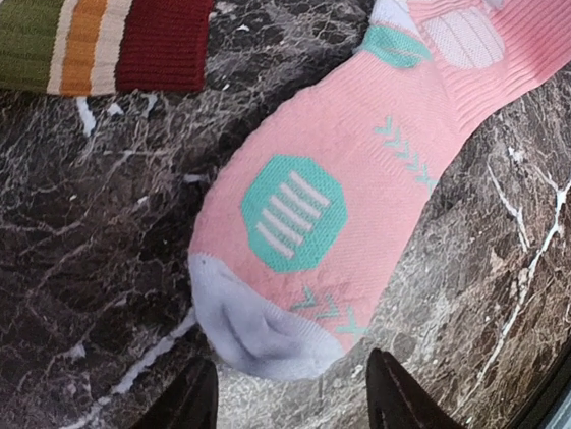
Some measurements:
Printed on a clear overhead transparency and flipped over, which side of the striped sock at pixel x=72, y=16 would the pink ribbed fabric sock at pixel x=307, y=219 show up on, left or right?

left

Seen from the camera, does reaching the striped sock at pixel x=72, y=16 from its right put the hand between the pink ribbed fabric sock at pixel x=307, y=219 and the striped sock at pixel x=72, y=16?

yes

